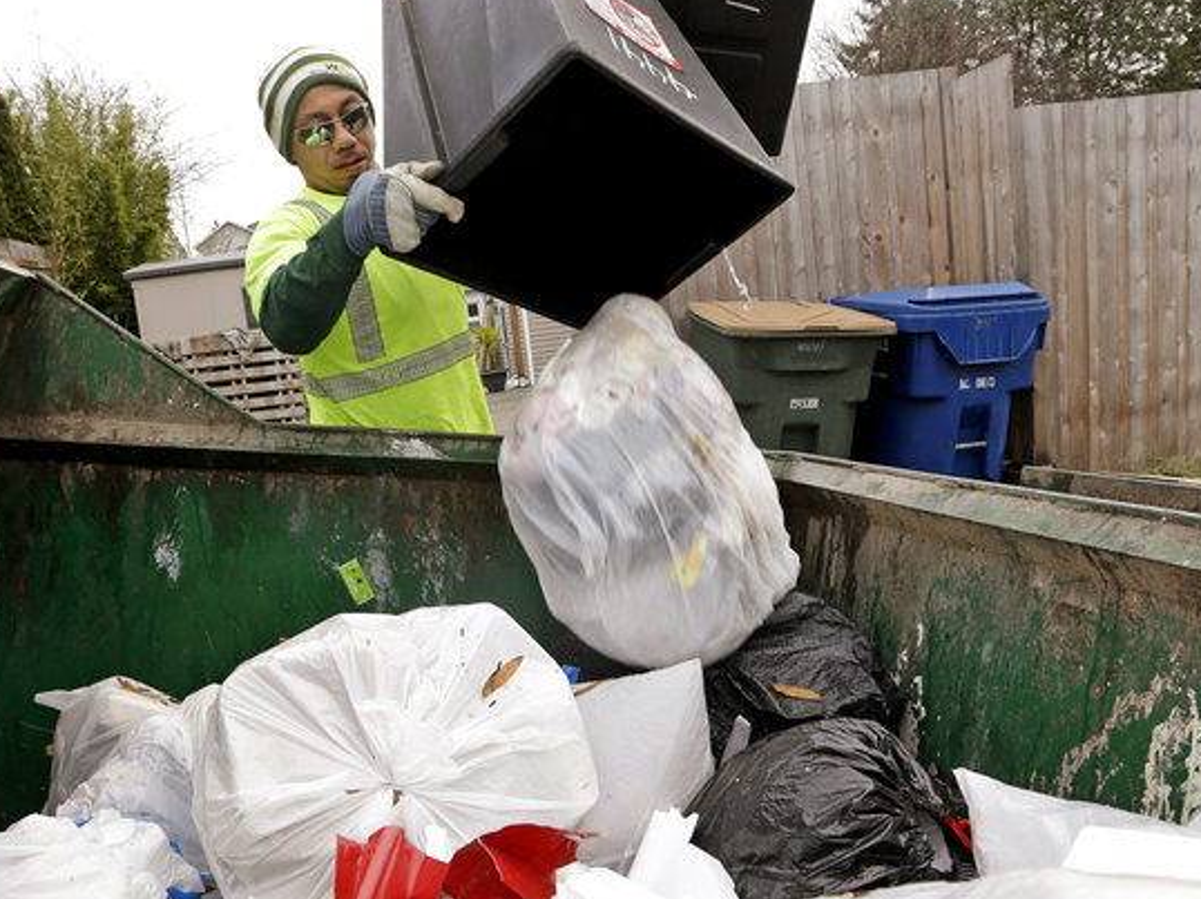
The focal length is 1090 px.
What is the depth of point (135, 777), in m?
1.767
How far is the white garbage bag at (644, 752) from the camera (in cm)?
163.0
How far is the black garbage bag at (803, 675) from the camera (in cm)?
173.6
